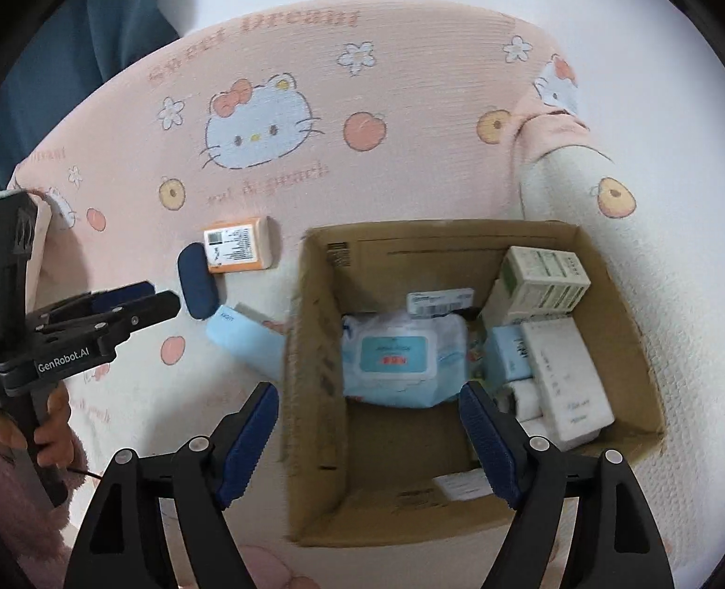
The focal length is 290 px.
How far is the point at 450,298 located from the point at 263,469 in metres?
0.332

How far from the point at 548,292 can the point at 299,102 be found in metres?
0.421

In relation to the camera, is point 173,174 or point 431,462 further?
point 173,174

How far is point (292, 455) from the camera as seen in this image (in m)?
0.156

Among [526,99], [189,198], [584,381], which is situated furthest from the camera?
[189,198]

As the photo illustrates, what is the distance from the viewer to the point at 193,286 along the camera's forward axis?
0.449 m

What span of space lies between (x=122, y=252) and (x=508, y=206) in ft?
2.532

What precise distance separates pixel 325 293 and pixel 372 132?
0.928ft

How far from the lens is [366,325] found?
0.358m

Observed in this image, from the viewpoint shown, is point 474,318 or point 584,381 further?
point 474,318

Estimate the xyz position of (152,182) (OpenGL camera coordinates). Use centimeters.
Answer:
(-38.5, 21.0, -39.8)

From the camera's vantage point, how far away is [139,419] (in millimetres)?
350

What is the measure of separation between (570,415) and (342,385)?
239mm

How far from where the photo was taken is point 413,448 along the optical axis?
295mm

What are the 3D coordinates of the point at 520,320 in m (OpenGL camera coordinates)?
(0.173, -0.028, -0.282)

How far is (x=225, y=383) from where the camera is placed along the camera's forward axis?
0.389m

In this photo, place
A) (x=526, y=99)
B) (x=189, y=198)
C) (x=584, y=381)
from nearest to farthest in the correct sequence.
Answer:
(x=584, y=381)
(x=526, y=99)
(x=189, y=198)

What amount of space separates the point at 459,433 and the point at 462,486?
0.369 feet

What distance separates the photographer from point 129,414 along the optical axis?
35.3cm

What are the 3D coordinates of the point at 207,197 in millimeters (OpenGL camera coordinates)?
(-274, 173, -438)

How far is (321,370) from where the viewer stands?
242 mm

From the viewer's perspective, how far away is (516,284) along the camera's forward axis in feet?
0.834

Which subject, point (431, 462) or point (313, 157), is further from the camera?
point (313, 157)
